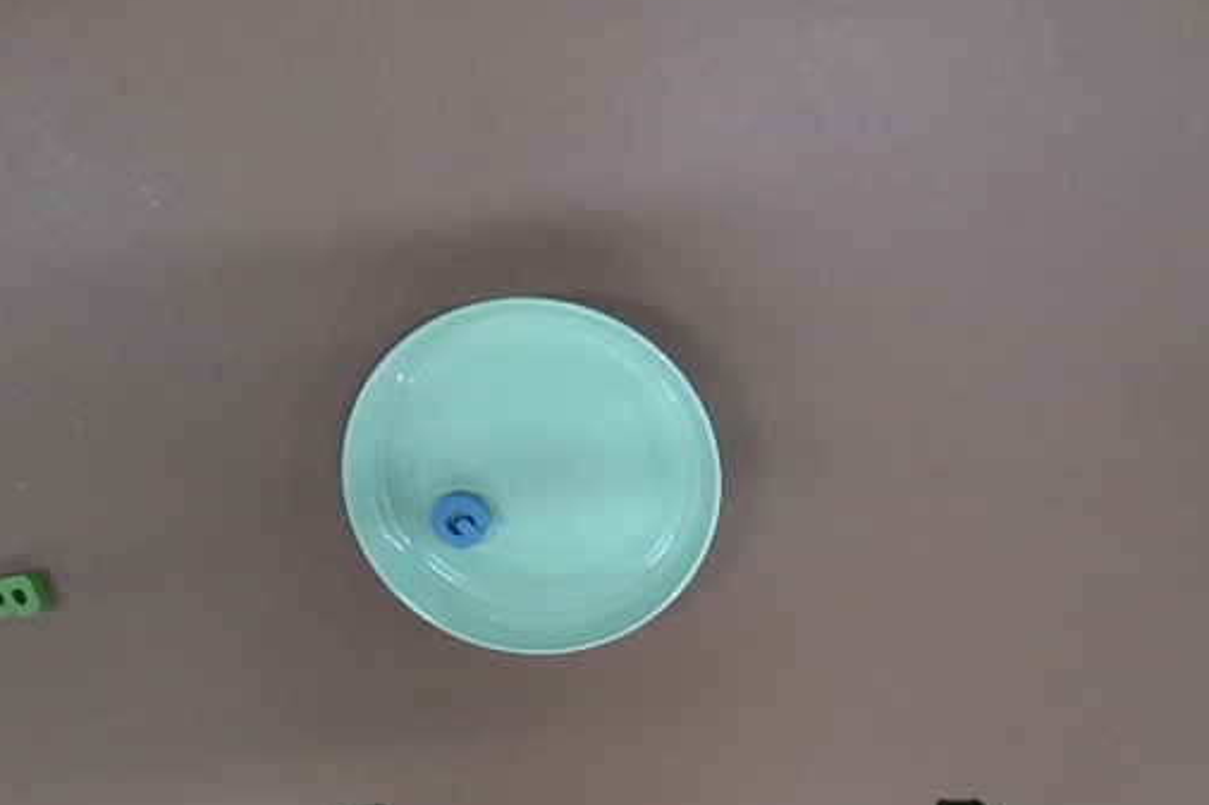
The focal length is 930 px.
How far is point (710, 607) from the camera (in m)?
0.542
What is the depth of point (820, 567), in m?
0.537
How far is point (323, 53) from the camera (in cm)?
43.9
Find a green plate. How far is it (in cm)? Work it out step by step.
Position in the image: (531, 404)
Edges: (345, 476), (720, 476)
Span in the image = 720 - 345 = 375 px
Real span: about 19.6 cm
Distance = focal length * real span / span in the image = 930 * 19.6 / 375 = 48.6 cm
